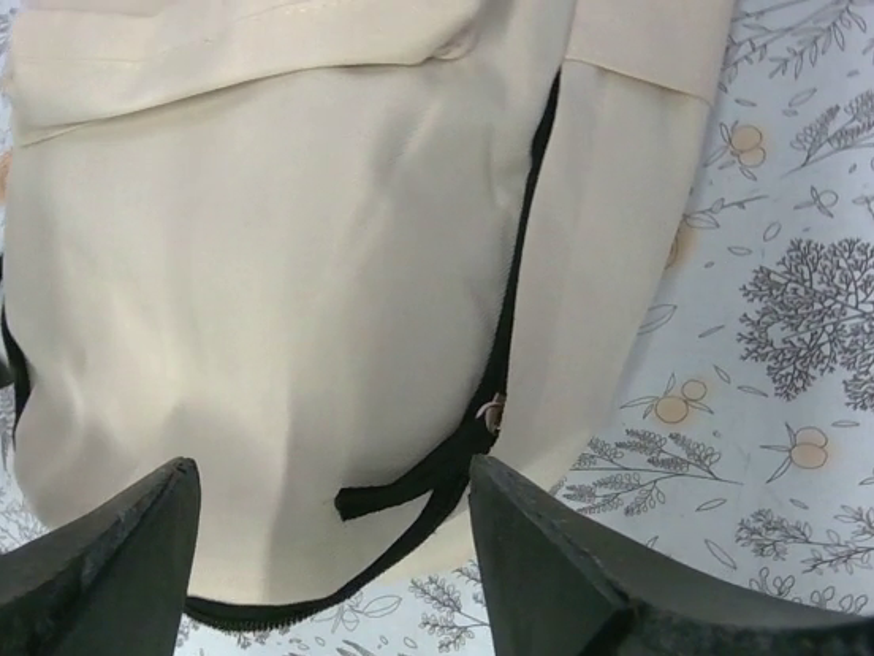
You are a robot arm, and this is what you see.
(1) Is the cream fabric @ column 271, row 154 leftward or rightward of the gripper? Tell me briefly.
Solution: Left, no doubt.
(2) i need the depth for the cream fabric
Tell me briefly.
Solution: It's roughly 20.8 centimetres from the lens.
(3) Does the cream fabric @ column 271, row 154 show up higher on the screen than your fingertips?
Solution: Yes.
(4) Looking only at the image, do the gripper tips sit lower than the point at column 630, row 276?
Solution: Yes.
